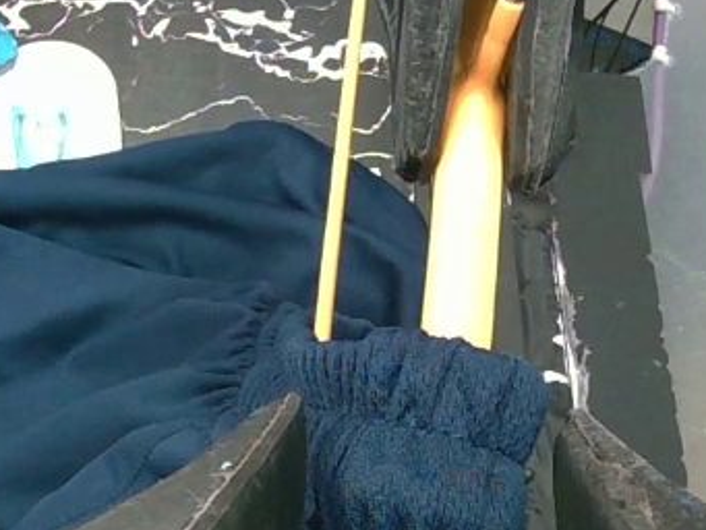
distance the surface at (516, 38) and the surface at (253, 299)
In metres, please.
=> 0.303 m
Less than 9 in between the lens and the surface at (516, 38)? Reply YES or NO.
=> YES
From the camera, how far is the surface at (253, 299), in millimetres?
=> 429 mm
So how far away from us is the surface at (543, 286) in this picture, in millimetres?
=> 476 mm
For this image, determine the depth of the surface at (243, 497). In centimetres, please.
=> 10.3 cm
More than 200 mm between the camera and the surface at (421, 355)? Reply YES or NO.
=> NO
